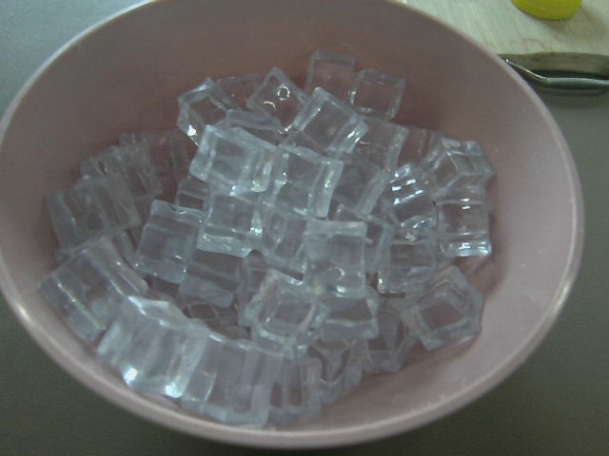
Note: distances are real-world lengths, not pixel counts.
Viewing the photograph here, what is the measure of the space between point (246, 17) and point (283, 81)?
36mm

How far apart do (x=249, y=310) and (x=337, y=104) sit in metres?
0.096

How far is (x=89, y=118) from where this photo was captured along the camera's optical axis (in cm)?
18.5

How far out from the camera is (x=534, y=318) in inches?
5.14

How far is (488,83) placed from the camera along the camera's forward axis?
190mm

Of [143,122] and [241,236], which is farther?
[143,122]

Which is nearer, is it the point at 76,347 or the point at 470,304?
the point at 76,347

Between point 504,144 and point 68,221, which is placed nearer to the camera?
point 68,221

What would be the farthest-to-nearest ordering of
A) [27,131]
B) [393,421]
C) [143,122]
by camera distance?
1. [143,122]
2. [27,131]
3. [393,421]

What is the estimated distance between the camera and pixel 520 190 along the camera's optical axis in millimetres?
179

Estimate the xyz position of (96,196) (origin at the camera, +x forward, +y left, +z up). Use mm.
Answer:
(166, 78, 13)

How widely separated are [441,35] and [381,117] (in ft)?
0.150

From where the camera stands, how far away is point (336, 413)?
0.519ft

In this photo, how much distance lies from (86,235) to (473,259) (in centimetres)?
15.7

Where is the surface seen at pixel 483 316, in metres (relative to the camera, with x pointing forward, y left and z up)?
(0.168, -0.068, -0.033)

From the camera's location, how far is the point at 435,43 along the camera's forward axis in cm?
20.3

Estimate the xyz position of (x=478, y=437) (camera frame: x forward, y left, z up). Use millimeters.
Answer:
(199, -78, -93)

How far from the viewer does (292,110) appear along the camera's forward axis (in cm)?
20.2

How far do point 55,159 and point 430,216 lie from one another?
153mm

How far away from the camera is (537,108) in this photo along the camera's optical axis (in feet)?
0.566

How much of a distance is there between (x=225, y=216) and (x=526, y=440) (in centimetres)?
16.8

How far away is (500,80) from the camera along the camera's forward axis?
0.608ft

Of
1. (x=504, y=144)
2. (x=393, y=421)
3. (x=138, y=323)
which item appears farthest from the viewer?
(x=504, y=144)
